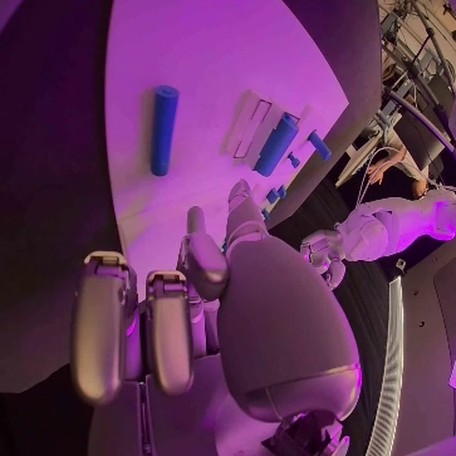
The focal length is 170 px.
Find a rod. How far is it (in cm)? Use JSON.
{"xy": [163, 131], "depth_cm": 9.0}
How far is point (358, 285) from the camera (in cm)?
150.3
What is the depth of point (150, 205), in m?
0.151
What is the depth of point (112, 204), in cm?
11.8
